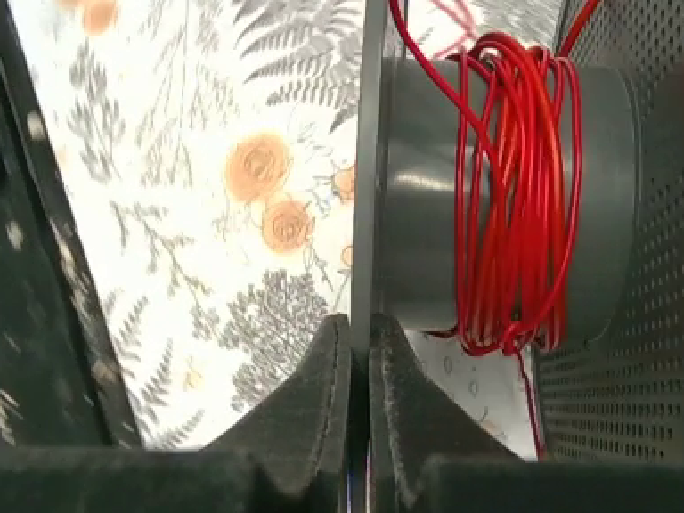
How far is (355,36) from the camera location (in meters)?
0.382

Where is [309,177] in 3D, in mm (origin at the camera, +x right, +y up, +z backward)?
(-17, 42, -367)

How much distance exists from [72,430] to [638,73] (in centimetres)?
33.7

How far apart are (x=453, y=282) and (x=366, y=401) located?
78 mm

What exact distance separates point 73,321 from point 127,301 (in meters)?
0.044

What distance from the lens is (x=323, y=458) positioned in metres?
0.077

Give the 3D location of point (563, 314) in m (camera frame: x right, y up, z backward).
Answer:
(0.055, -0.014, -0.170)

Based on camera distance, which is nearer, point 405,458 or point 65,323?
point 405,458

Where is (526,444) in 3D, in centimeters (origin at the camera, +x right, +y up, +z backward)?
(7.7, -7.9, -29.2)

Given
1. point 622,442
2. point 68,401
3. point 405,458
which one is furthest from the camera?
point 68,401

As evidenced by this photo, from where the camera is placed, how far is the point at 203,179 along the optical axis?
1.286ft

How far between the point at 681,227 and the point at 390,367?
7.0cm

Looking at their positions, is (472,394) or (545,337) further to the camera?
(472,394)

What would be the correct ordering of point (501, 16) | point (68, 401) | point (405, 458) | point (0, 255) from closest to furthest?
point (405, 458) → point (501, 16) → point (68, 401) → point (0, 255)

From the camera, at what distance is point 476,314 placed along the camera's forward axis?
0.557ft

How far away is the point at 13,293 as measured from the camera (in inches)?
16.67

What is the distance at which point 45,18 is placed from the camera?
1.575 feet

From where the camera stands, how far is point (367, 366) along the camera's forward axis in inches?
4.51

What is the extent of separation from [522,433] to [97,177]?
28.4 centimetres

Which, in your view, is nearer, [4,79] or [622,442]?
[622,442]

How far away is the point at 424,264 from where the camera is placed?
165 millimetres

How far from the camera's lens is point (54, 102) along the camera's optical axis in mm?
453

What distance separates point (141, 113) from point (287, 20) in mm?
104
